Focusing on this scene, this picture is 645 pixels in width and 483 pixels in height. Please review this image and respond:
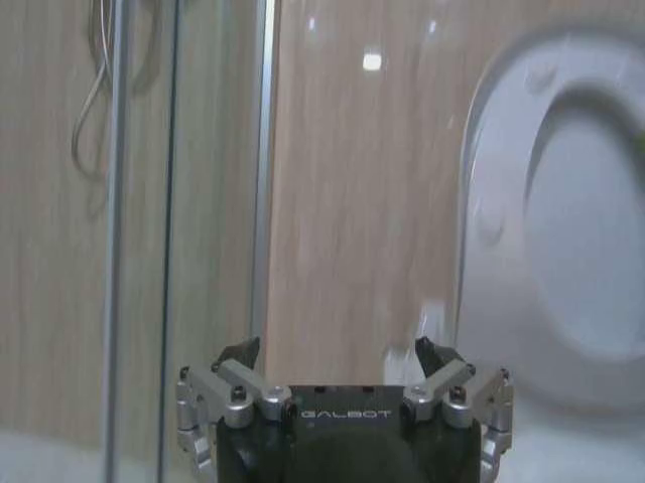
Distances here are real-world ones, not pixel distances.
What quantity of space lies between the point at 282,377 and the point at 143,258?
41.4 cm

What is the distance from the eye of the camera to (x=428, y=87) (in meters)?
0.799

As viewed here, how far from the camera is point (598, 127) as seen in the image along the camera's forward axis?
500mm

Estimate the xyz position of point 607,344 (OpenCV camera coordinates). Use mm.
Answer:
(426, 113, 485)

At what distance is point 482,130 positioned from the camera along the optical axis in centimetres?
49.2

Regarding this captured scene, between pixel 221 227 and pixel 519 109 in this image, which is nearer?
pixel 519 109

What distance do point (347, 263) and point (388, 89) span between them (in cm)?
34.4

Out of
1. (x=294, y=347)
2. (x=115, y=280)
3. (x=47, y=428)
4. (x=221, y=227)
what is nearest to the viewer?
(x=115, y=280)

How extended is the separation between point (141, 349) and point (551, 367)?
95.2 centimetres

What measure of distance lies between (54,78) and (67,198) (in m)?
0.269

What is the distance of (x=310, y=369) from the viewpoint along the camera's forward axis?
33.26 inches

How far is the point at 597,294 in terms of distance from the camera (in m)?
0.487

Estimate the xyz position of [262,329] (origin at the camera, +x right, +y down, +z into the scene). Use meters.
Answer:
(-0.162, 0.166, 0.856)

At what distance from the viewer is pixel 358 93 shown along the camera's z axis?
32.51 inches

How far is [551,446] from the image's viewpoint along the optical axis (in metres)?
0.465

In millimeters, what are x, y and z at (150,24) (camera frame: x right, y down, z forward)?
(-484, -462, 907)

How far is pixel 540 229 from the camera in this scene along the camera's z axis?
50.4 centimetres

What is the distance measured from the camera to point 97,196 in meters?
0.937

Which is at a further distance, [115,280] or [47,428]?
[47,428]

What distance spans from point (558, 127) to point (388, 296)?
0.443m

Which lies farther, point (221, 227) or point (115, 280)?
point (221, 227)

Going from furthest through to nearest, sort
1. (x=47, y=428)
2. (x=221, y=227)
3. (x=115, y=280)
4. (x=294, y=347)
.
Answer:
(x=47, y=428) > (x=294, y=347) > (x=221, y=227) > (x=115, y=280)

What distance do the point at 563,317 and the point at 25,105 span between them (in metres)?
1.399
